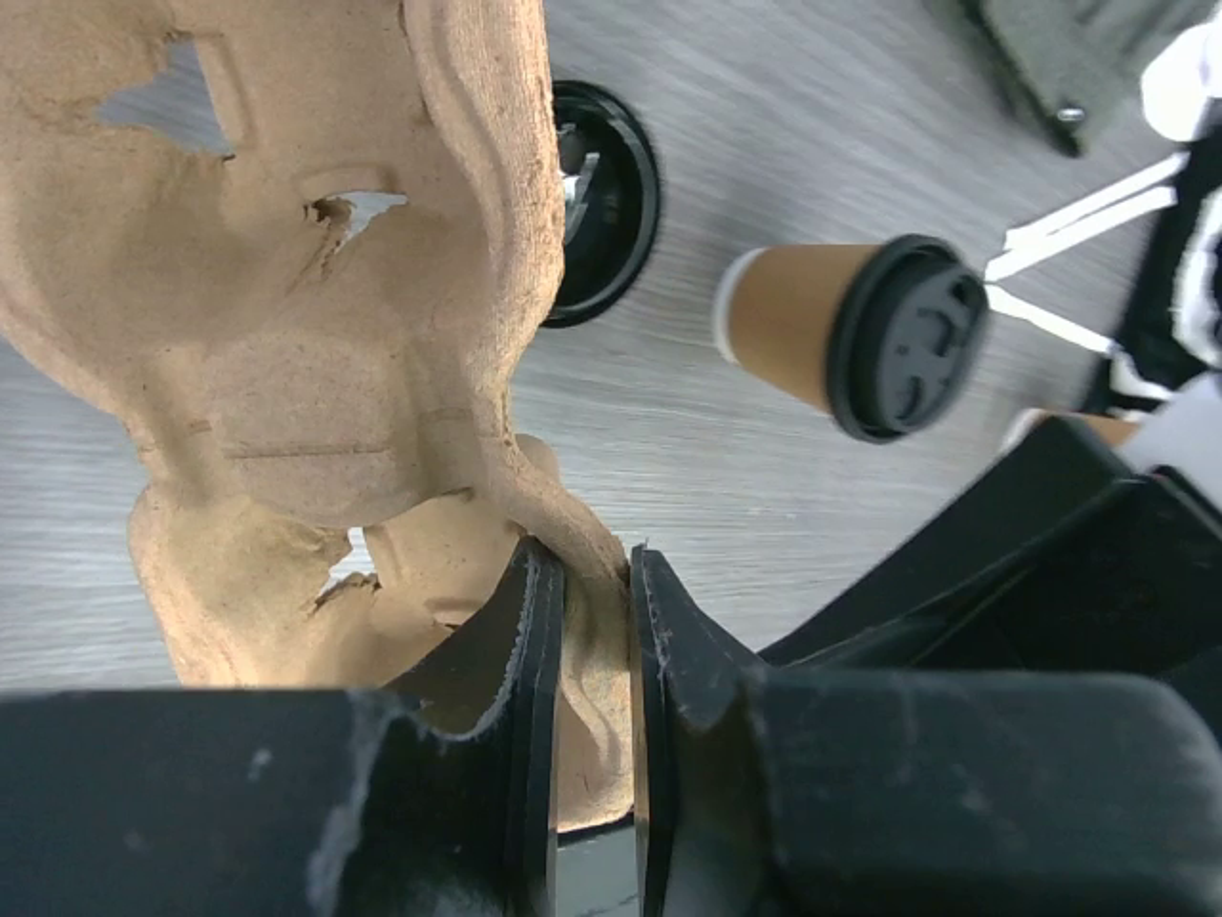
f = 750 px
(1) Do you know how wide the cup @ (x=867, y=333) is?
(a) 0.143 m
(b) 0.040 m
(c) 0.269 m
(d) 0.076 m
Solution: d
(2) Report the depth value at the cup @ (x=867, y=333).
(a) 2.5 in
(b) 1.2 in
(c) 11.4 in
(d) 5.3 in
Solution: c
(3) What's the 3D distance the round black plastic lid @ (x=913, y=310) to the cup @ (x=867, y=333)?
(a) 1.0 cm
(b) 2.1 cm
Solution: b
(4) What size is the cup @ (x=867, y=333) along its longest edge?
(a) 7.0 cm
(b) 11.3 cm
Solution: b
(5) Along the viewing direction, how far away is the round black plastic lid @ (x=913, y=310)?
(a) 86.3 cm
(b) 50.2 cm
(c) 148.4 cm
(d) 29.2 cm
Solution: d
